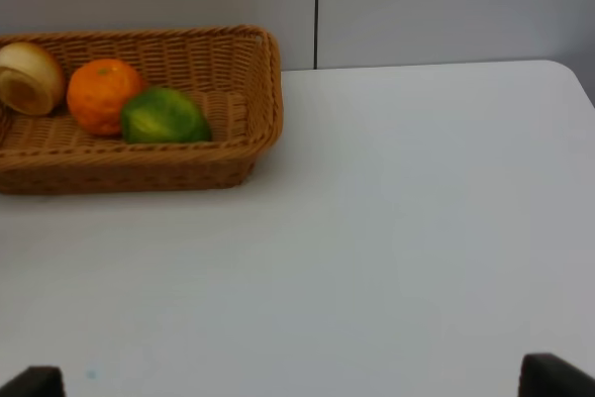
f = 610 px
How much farther forward along the tool axis is the tan basket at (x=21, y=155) than the fingertips, in millimetres? Digits only.
377

How far to the side of the end effector does the tan basket lie, in millimetres?
200 to the left

The green round fruit within 300 millimeters of the fingers' ends?
No

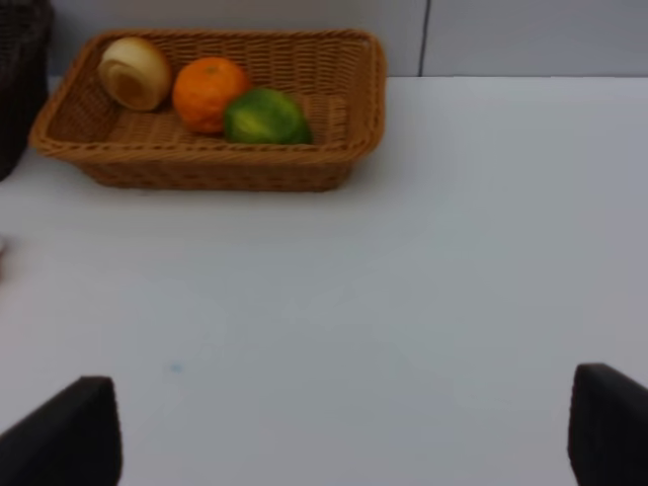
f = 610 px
How much farther forward along the tool axis is the green fruit than the fingertips, in millimetres? Digits only.
414

How far to the side of the end effector does the green fruit lie, in millimetres?
51 to the left

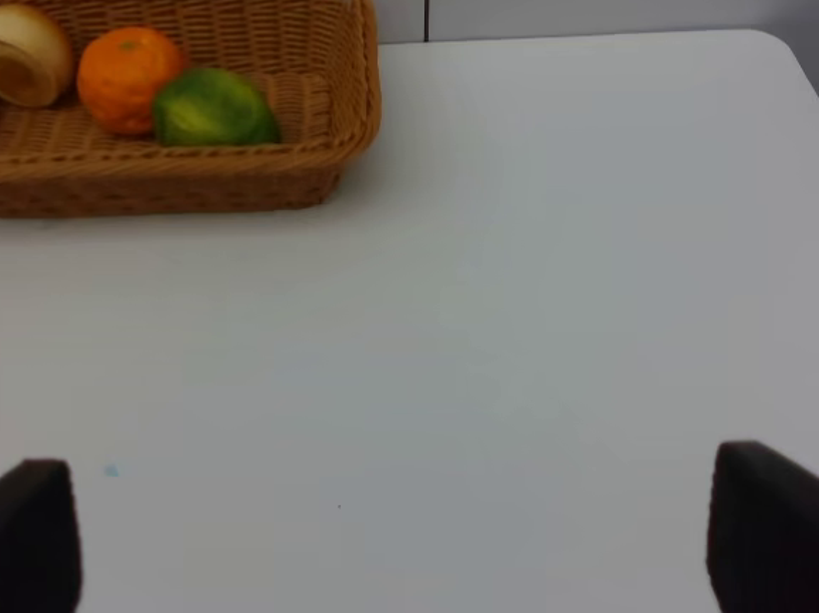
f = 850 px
How much farther forward along the tool axis is the green fruit than the fingertips, in millimetres? Digits only.
408

How far to the side of the end effector does the green fruit lie, in millimetres?
92 to the left

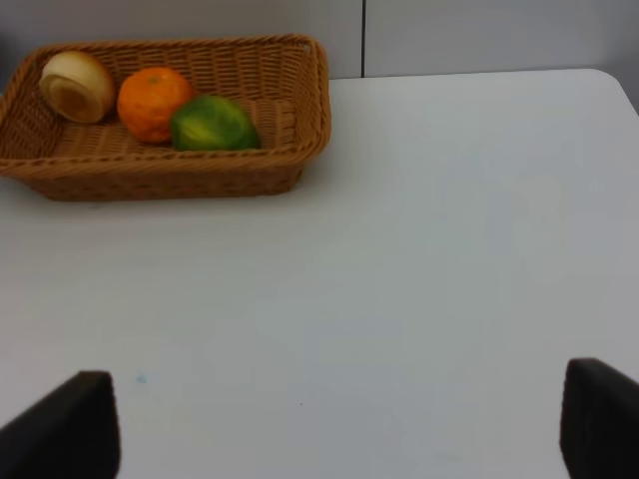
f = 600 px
How much farther forward along the tool axis is the green round fruit than the fingertips, in millimetres? Digits only.
408

How far to the side of the end effector does the tan basket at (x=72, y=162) lie, in millimetres?
200 to the left

